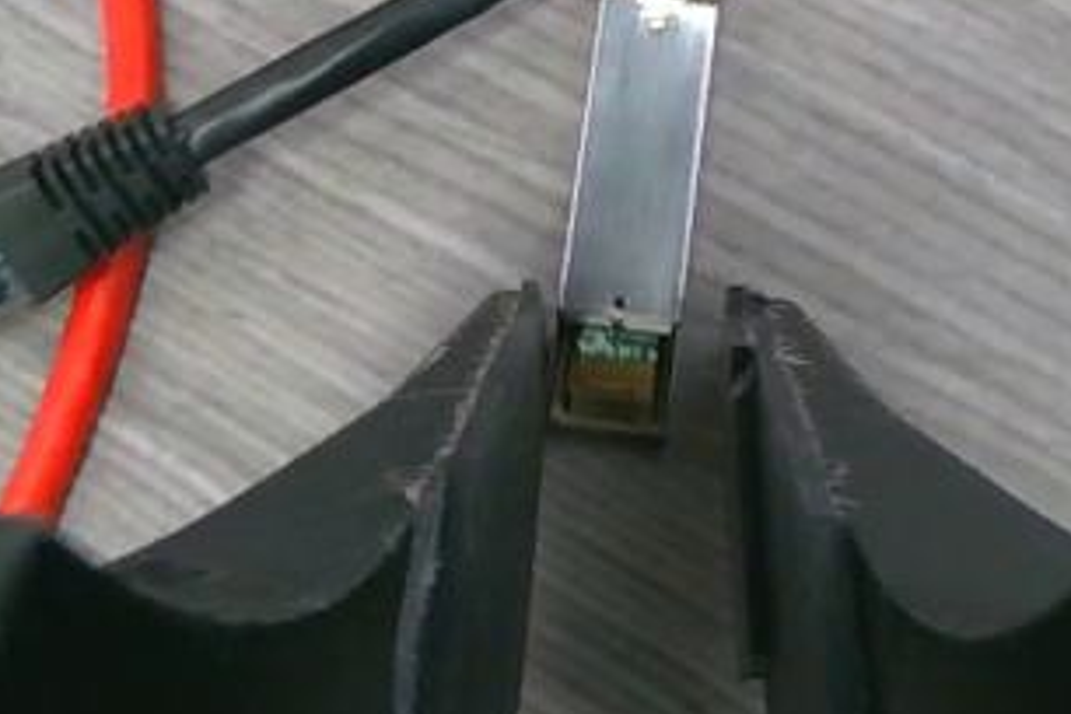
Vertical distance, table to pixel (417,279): 0.0 cm
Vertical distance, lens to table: 15.2 cm
